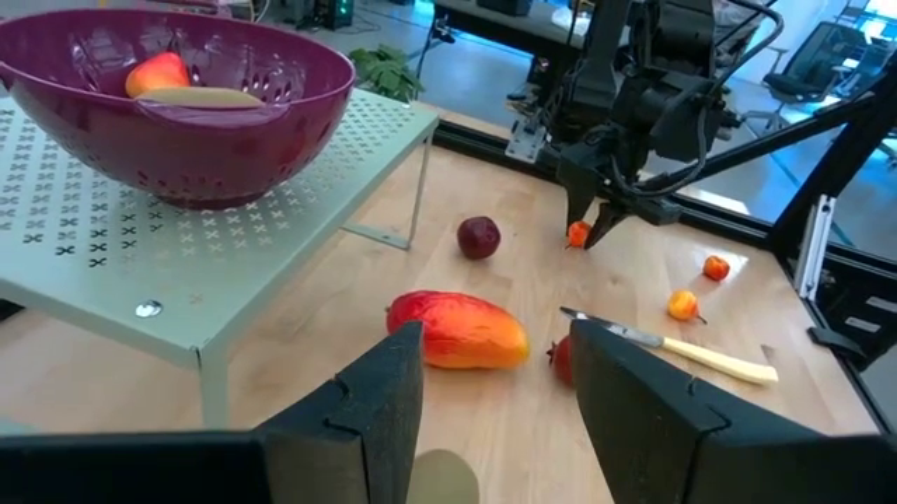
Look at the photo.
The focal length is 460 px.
<question>If the purple colander is to end up where the red fruit at (478, 230) is now, must it go left or right in the camera view?</question>
<answer>right</answer>
<question>Rotating the image by a half turn, which half holds the purple colander, left or right?</question>
<answer>right</answer>
<question>If a cord tied at the lens exactly reached the red fruit at (478, 230), would it be too short for the purple colander?</question>
<answer>no</answer>
